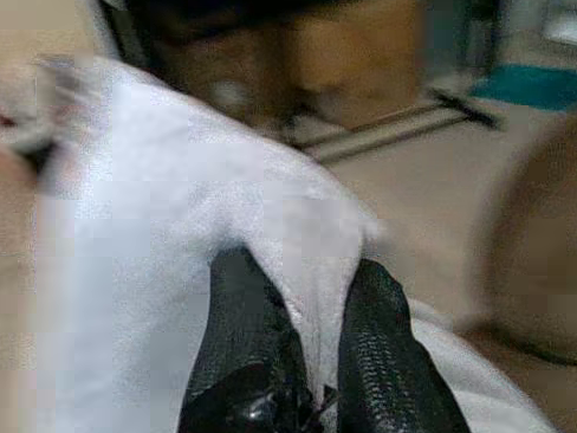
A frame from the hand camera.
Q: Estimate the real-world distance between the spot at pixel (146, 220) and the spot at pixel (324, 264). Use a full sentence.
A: In the real scene, the spot at pixel (146, 220) and the spot at pixel (324, 264) are separated by 55 mm, point to point.
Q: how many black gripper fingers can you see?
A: there are two black gripper fingers.
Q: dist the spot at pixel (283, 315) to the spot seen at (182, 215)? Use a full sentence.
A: The distance from the spot at pixel (283, 315) to the spot seen at (182, 215) is 48 mm.
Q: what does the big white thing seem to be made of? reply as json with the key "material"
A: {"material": "soft fabric"}
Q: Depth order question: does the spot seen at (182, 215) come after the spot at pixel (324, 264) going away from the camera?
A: yes
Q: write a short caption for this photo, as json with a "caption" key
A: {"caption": "a blurry view of a robot gripper pinching a white cloth-like item"}
